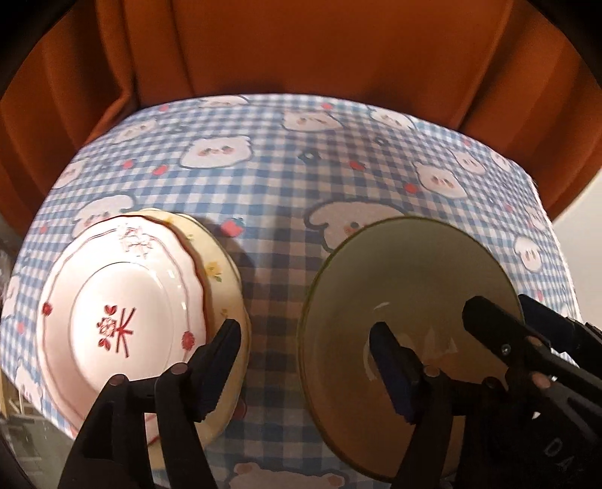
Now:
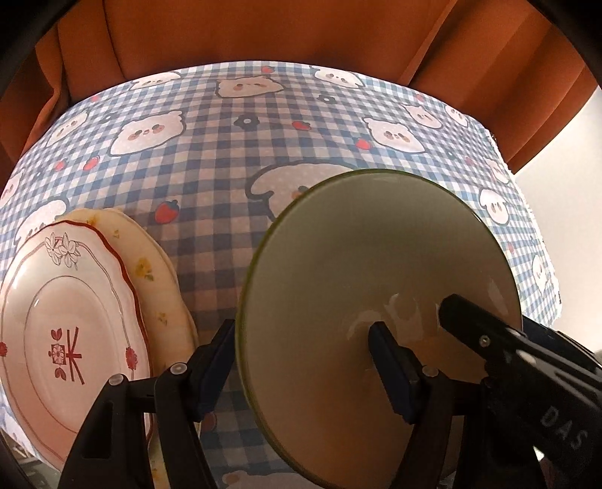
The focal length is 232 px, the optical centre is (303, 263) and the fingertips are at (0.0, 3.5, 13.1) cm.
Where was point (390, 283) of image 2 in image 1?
[421, 314]
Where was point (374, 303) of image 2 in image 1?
[407, 329]
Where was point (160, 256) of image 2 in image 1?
[229, 263]
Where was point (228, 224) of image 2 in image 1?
[287, 247]
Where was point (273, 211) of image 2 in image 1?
[327, 241]
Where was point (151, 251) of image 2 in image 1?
[222, 258]
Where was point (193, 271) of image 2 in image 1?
[252, 281]
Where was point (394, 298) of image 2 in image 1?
[424, 327]
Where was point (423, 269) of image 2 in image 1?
[449, 303]
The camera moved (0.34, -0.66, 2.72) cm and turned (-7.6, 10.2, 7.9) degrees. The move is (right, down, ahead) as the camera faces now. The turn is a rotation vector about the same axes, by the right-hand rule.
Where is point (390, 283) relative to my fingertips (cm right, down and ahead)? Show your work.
In image 1: (421, 314)
Lens distortion: too large to triangulate
Depth ≈ 11.4 cm
Right of the camera ≈ 4.5 cm
Down from the camera ≈ 1.1 cm
From the fingertips = (right, down, depth) - fingertips = (4.5, 1.1, 11.4) - (0.0, 3.5, 13.1) = (4.5, -2.4, -1.7) cm
Between the fingers? no
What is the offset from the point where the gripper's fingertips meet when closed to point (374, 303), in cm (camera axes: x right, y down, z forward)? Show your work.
In image 1: (407, 329)
Lens distortion: too large to triangulate
Depth ≈ 11.3 cm
Right of the camera ≈ 3.6 cm
Down from the camera ≈ 2.1 cm
From the fingertips = (right, down, depth) - fingertips = (3.6, 2.1, 11.3) - (0.0, 3.5, 13.1) = (3.6, -1.4, -1.8) cm
Between the fingers? no
